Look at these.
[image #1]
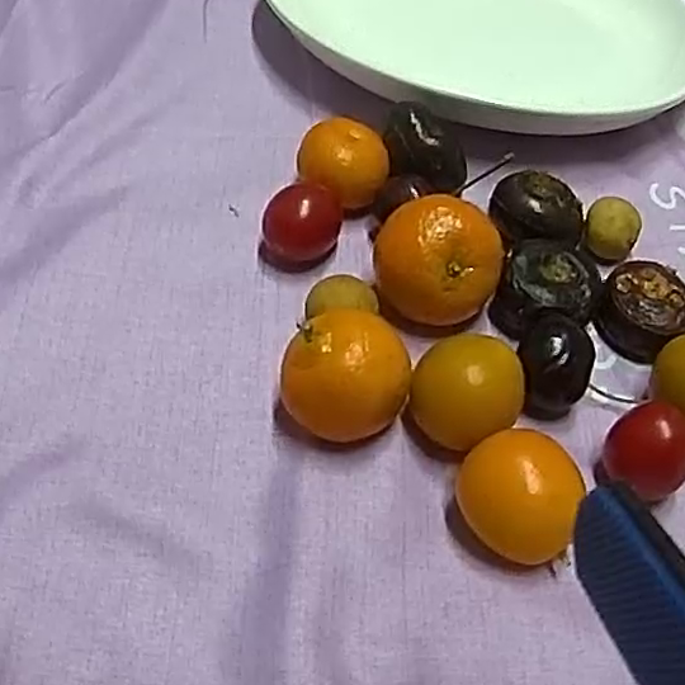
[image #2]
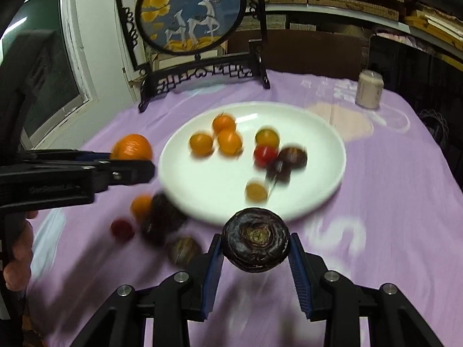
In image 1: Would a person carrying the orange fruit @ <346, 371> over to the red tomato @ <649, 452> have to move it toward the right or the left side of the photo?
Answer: Right.
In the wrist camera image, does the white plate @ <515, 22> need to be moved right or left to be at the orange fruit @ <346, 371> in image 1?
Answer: Left.
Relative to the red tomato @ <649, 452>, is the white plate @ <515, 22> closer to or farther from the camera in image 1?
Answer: Farther.
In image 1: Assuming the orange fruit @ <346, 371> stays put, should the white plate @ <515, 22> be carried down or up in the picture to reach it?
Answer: Down.
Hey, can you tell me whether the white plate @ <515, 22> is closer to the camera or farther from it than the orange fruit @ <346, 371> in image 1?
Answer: Farther.
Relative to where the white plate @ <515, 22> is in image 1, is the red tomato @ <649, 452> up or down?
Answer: Down.
